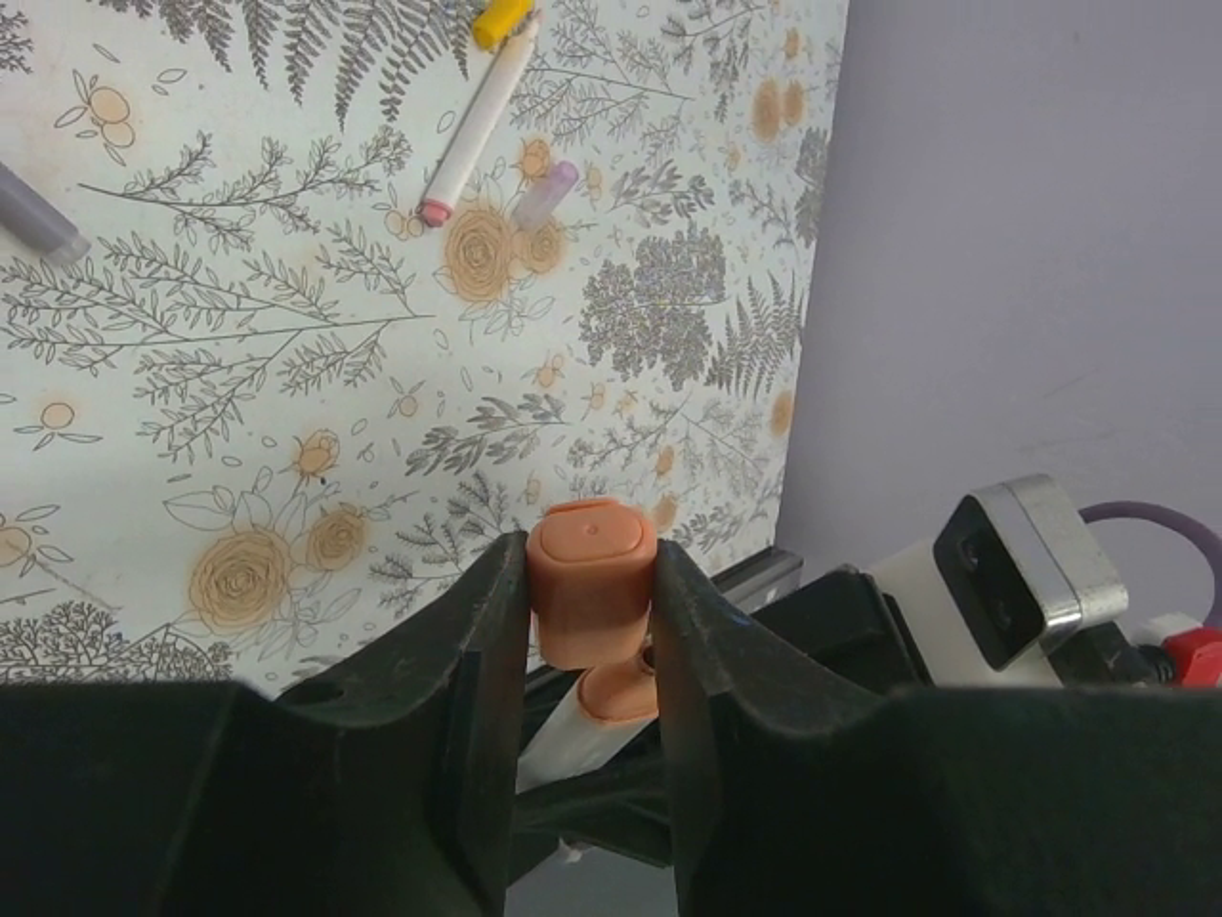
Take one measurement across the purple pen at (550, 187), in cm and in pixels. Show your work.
True size: about 4.0 cm
Edges: (521, 226), (570, 163)
Apparent size = sqrt((570 - 521)^2 + (226 - 163)^2) = 80 px
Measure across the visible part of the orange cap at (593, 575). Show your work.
True size: about 3.3 cm
Edges: (588, 502), (600, 664)
Apparent size = sqrt((600 - 588)^2 + (664 - 502)^2) = 162 px
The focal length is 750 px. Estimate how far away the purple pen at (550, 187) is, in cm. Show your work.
Distance from the camera = focal length * true size / apparent size = 750 * 4.0 / 80 = 37.5 cm
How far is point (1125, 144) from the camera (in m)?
0.520
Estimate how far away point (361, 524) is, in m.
0.324
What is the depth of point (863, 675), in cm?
21.9
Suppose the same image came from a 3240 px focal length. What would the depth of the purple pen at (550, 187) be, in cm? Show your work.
Distance from the camera = focal length * true size / apparent size = 3240 * 4.0 / 80 = 162.0 cm
